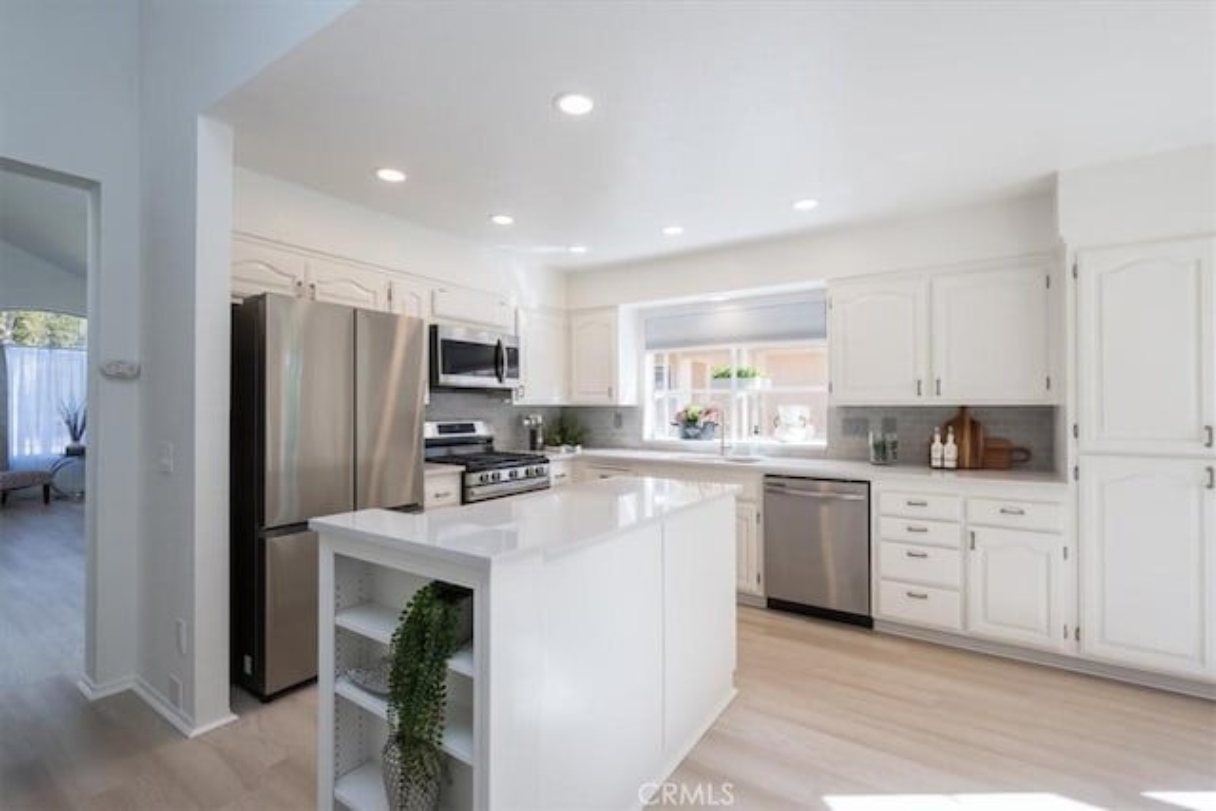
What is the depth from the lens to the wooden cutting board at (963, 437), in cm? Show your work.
Opposite edges: (959, 408), (983, 467)
True size parallel to the image plane ≈ 39.5 cm
Size in pixels = √((983 − 959)² + (467 − 408)²) = 64 px
Focal length ≈ 560 px
Distance = focal length × true size / size in pixels = 560 × 39.5 / 64 = 345.6 cm
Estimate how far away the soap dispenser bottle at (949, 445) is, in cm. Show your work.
Opposite edges: (950, 426), (950, 469)
True size parallel to the image plane ≈ 26.1 cm
Size in pixels = 469 − 426 = 43 px
Distance = focal length × true size / size in pixels = 560 × 26.1 / 43 = 339.9 cm
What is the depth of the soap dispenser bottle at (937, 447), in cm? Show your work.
Opposite edges: (936, 426), (936, 468)
True size parallel to the image plane ≈ 25.9 cm
Size in pixels = 468 − 426 = 42 px
Distance = focal length × true size / size in pixels = 560 × 25.9 / 42 = 345.3 cm
